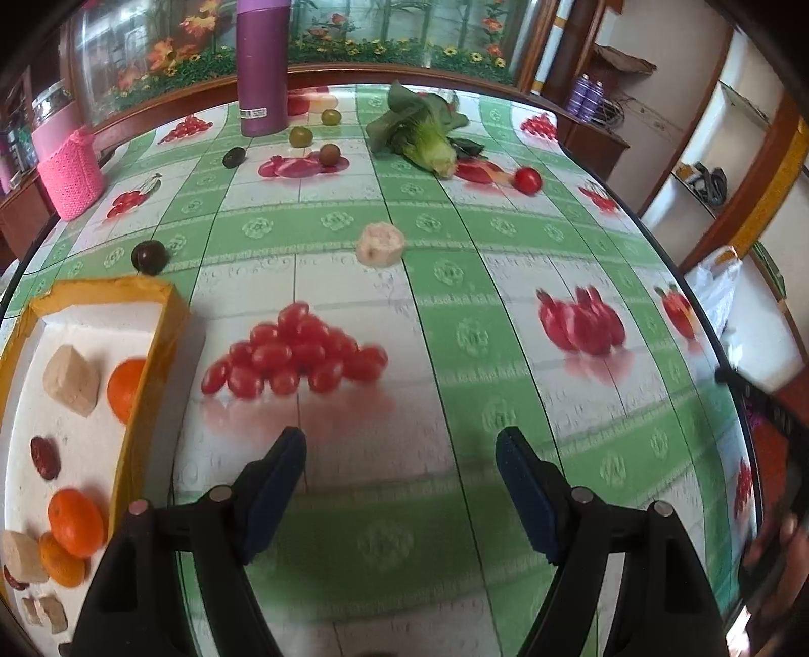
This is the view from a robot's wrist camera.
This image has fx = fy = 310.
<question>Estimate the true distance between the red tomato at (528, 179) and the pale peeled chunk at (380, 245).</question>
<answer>20.3 centimeters</answer>
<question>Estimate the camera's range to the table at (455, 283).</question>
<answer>19.2 centimeters</answer>
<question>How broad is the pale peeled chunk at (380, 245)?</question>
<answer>2.8 centimeters</answer>
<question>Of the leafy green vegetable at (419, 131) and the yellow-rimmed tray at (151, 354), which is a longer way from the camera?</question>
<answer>the leafy green vegetable</answer>
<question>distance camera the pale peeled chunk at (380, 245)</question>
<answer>17.8 centimeters</answer>
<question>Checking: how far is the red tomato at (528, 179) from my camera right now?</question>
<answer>26.7 centimeters</answer>
